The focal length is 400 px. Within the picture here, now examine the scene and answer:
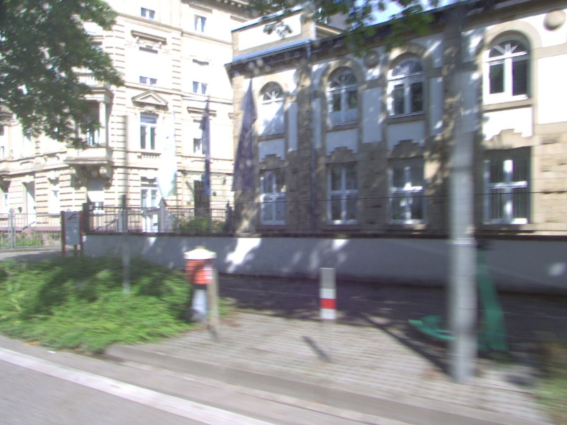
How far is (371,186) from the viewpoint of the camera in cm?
1460

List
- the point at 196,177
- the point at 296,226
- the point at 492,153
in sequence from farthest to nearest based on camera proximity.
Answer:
the point at 196,177, the point at 296,226, the point at 492,153

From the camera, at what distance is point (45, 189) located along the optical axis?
24.9 m

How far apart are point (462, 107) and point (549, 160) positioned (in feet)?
34.2

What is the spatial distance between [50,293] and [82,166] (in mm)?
19224

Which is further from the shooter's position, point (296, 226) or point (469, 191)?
point (296, 226)

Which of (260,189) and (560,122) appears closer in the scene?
(560,122)

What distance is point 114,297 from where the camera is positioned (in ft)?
18.6

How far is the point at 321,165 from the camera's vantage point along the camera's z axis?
15.6 meters

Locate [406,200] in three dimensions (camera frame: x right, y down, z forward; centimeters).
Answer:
(435, -42, 1419)

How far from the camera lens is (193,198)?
2610 cm

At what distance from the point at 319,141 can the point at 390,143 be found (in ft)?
9.19

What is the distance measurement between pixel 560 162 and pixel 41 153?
88.6ft

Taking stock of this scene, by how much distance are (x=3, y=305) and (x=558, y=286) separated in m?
9.39

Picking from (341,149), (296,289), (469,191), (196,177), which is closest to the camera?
(469,191)

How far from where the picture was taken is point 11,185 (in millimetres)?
27275

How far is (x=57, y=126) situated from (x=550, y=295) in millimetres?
12160

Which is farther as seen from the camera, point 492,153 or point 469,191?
point 492,153

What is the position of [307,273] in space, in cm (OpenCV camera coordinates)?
(55, 136, 911)

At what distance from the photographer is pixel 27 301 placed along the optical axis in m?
6.48

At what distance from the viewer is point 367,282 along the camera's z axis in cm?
838

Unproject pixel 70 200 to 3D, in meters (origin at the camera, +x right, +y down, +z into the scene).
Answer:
(-12.60, -0.69, 23.53)

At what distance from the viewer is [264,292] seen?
7884 mm
